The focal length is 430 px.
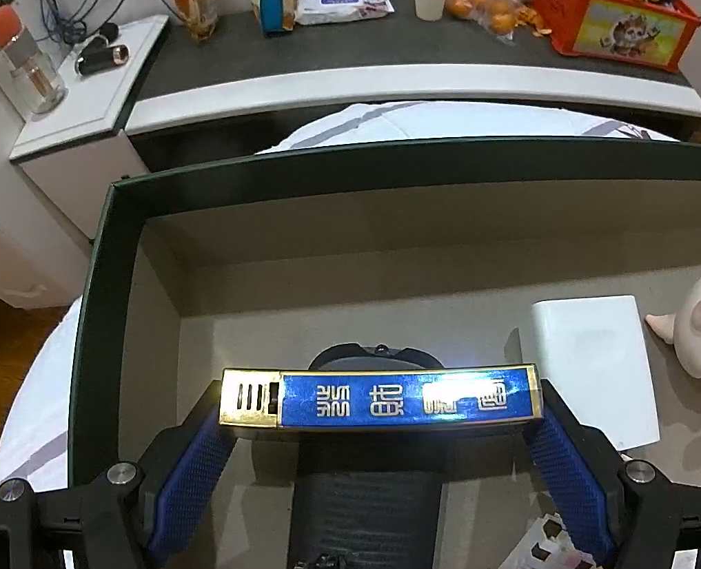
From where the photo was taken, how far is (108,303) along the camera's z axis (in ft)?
0.346

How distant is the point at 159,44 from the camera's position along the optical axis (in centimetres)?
76.0

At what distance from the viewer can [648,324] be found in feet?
0.443

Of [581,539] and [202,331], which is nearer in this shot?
[581,539]

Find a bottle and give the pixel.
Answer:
(25,60)

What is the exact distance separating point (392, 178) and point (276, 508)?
0.354 feet

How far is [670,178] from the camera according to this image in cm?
11.7

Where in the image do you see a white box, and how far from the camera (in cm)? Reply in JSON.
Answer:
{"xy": [594, 364], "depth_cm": 11.0}

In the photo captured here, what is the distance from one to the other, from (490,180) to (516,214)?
2.1 cm

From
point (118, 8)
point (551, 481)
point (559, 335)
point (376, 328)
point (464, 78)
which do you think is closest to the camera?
point (551, 481)

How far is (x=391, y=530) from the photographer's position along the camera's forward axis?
4.17 inches

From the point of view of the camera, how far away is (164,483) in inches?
2.86

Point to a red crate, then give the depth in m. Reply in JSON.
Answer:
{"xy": [615, 12], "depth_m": 0.560}

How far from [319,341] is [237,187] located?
0.191 feet

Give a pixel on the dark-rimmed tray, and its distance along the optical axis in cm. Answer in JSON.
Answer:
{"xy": [456, 157], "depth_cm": 11.3}

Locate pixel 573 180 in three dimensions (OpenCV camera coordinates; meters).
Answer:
(0.071, -0.033, 0.120)

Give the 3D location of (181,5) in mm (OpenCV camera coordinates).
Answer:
(-354, -559, 678)

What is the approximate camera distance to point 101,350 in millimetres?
100

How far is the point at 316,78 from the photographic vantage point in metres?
0.665

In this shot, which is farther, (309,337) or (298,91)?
(298,91)

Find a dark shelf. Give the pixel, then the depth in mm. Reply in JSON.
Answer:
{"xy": [387, 47], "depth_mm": 691}

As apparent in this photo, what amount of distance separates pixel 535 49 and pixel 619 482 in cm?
84.4
